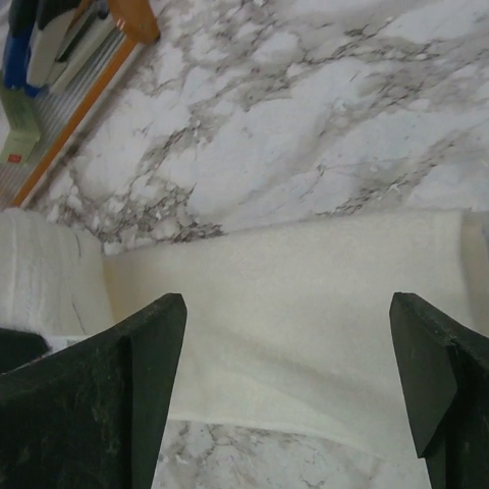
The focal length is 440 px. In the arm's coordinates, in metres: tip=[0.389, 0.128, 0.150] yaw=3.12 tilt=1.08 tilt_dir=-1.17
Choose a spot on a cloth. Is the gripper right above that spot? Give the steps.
Cloth: at (43, 272)
Where the gripper would land: (435, 289)
Gap right in the picture ≈ -0.200 m
Gap up in the picture ≈ 0.012 m
Picture right, in the arm's axes = (cos(yaw), sin(yaw)) = (cos(3.12), sin(3.12)) = (-1.000, 0.022)
Picture up, in the arm's axes = (-sin(yaw), cos(yaw)) = (-0.022, -1.000)
Move = gap right × picture right + gap up × picture up = -0.200 × (-1.000, 0.022) + 0.012 × (-0.022, -1.000) = (0.200, -0.016) m
Target = tip + move = (0.389, 0.128) + (0.200, -0.016) = (0.589, 0.112) m
Distance to move = √(0.200² + (-0.016)²) = 0.201 m
Lined up (within 0.02 m)? 0.201 ≥ 0.02, so no
